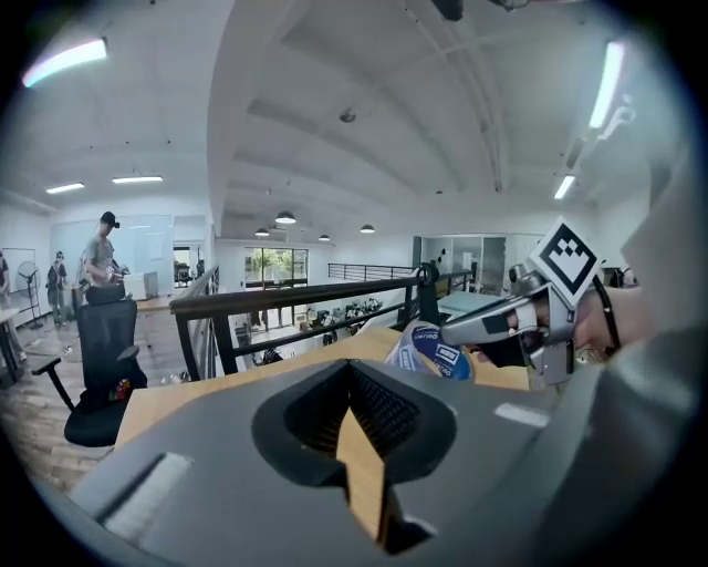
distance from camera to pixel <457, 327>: 15.5 centimetres
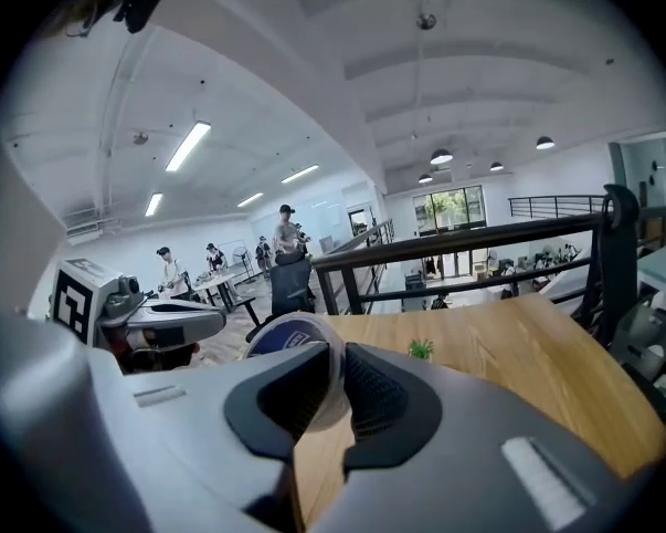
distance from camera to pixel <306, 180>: 556.1 centimetres
